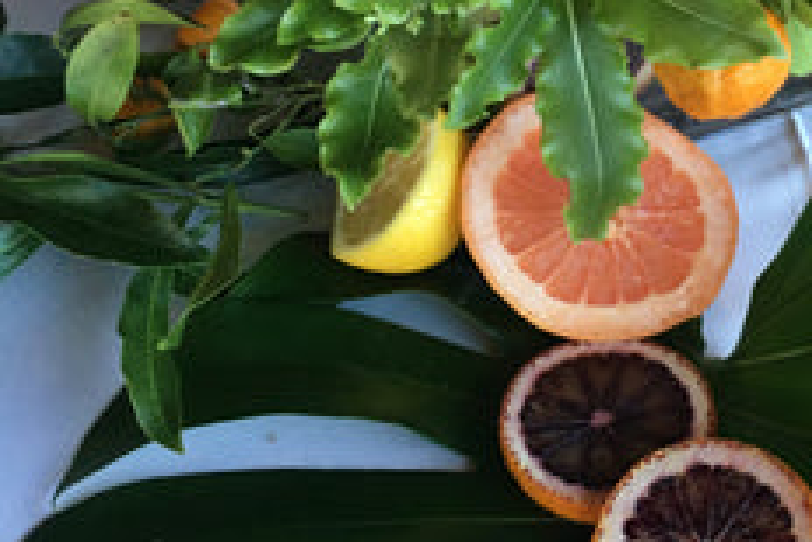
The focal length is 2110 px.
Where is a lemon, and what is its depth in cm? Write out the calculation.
Pixel: (407, 208)
Opposite edges: (358, 267), (463, 134)
Size in the image = sqrt((463 - 358)^2 + (267 - 134)^2) = 169 px
Physical size: about 6.4 cm
Depth = focal length * physical size / size in the image = 2110 * 6.4 / 169 = 79.9 cm
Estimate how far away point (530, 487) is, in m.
0.744
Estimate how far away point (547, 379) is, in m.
0.771
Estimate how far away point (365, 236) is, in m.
0.794
